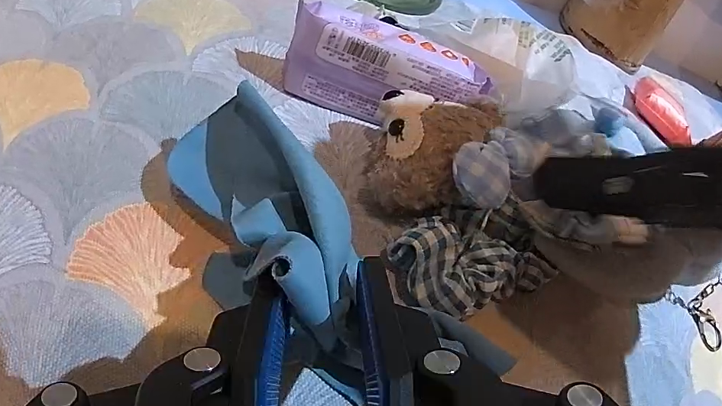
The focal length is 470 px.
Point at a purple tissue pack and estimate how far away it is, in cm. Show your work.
Pixel: (344, 58)
Edge pixels: (373, 122), (402, 27)
Size in pixels = √((402 − 373)² + (122 − 27)²) = 99 px
Physical size ≈ 4.2 cm
Depth = focal length × physical size ÷ size in pixels = 470 × 4.2 ÷ 99 = 19.9 cm
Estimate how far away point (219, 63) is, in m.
0.202
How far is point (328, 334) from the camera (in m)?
0.105
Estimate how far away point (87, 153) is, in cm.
15.1
